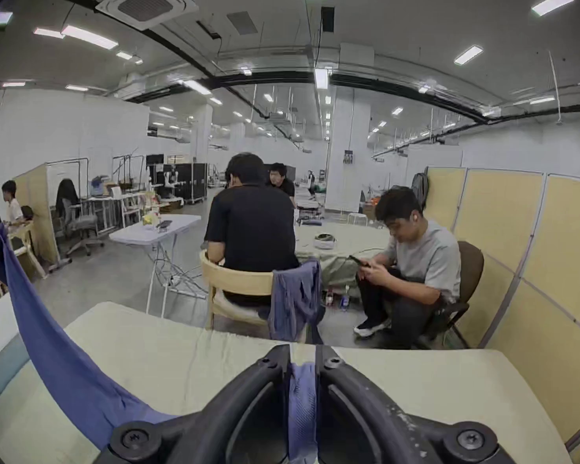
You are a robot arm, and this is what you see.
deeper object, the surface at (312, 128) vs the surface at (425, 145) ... The surface at (312, 128)
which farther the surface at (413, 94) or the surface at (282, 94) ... The surface at (282, 94)
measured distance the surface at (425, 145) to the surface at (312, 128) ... 4.9 m
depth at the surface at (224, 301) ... 1.1 m
